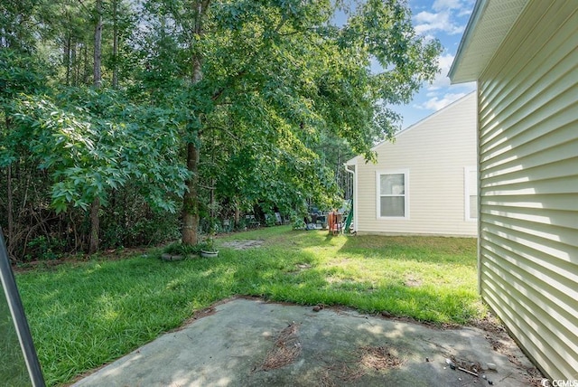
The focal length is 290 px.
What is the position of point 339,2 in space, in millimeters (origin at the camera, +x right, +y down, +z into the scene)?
(955, -3638, 5445)

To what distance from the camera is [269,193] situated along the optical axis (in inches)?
209

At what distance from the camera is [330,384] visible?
6.10 ft

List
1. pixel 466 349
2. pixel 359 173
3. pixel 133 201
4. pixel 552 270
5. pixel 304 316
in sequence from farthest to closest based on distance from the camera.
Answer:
pixel 359 173, pixel 133 201, pixel 304 316, pixel 466 349, pixel 552 270

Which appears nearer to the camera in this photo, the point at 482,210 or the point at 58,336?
the point at 58,336

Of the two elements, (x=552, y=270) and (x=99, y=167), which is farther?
(x=99, y=167)

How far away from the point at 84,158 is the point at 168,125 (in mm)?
1389

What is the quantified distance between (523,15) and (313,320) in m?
3.13

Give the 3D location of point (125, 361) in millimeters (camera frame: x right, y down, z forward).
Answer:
(-1240, 1267, 2162)

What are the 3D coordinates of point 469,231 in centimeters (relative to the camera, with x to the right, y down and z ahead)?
(462, 96, 734)

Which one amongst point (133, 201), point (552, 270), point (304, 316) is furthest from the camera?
point (133, 201)

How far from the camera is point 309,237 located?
894 cm

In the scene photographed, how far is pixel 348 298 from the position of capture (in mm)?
3295

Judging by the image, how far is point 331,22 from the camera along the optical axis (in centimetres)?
538

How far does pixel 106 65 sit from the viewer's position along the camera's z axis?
5992 mm

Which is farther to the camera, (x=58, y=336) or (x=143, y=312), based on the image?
(x=143, y=312)

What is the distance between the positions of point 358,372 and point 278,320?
1.04 meters

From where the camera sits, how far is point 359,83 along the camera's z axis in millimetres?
5250

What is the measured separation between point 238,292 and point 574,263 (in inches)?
128

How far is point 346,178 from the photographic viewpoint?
1941cm

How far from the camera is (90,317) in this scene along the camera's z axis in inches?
112

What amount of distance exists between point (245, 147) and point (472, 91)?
6314 millimetres

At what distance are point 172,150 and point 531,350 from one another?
472 cm
